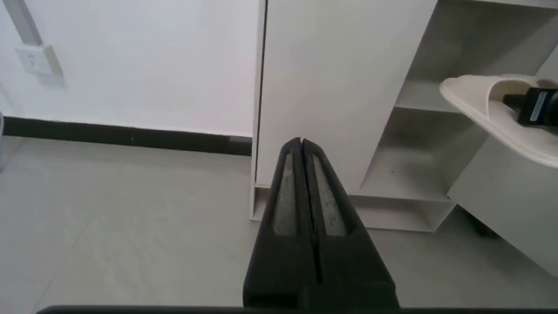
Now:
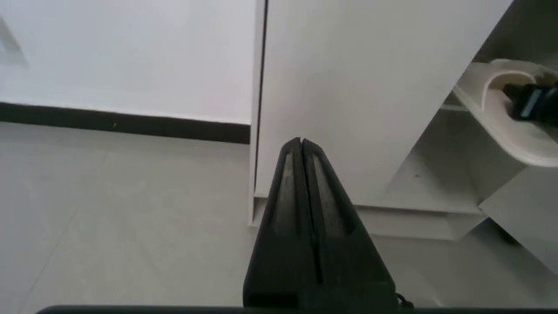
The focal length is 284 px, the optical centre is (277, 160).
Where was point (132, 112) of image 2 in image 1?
[148, 128]
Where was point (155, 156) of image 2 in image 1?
[167, 165]
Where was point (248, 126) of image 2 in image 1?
[250, 136]
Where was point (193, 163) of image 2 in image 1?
[201, 171]
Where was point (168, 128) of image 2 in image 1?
[179, 141]
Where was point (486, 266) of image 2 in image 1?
[460, 254]
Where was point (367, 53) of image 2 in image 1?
[337, 62]
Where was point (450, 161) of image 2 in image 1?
[420, 162]
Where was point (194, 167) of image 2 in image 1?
[202, 174]
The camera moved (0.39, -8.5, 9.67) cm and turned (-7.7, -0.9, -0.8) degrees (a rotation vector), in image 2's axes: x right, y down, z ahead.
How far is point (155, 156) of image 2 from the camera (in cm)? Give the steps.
Same point in image 1: (167, 165)
Lens distortion: small
Corrected for the turn = (167, 165) rotated by (7.7, 0.9, 0.8) degrees = (172, 125)
Shift in y = 125 − 156 = -31 px
Pixels from centre = 125 − 160 = -35 px
Depth = (focal length × move down − pixels from centre × move ahead) / shift = (284 × (-8.5) − (-35) × 9.67) / (-31) = (-2414 − (-338.45)) / (-31) = -2075.55 / (-31) = 67.0 cm
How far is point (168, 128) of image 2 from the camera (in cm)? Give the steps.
Same point in image 1: (179, 141)
Lens distortion: small
Corrected for the turn = (179, 141) rotated by (7.7, 0.9, 0.8) degrees = (183, 101)
Shift in y = 101 − 128 = -27 px
Pixels from centre = 101 − 160 = -59 px
Depth = (focal length × move down − pixels from centre × move ahead) / shift = (284 × (-8.5) − (-59) × 9.67) / (-27) = (-2414 − (-570.53)) / (-27) = -1843.47 / (-27) = 68.3 cm
